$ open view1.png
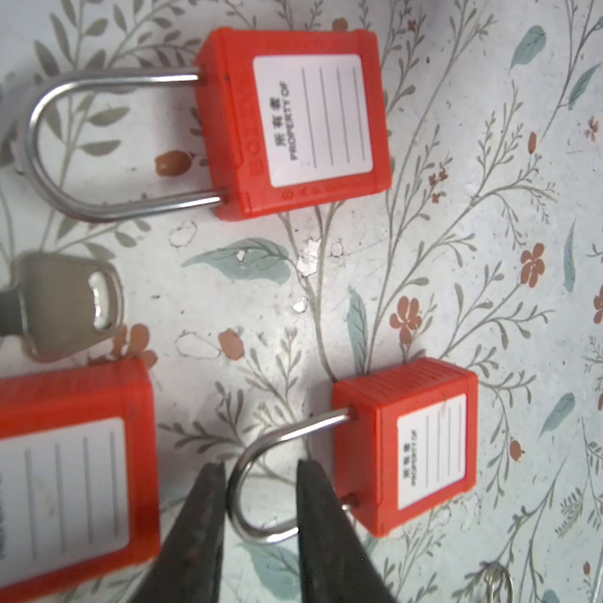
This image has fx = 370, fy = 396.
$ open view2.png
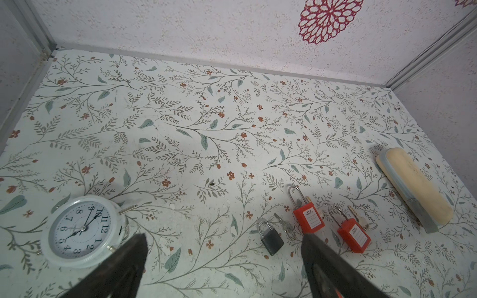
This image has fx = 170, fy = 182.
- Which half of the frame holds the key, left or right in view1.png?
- left
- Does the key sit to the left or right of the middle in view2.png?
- right
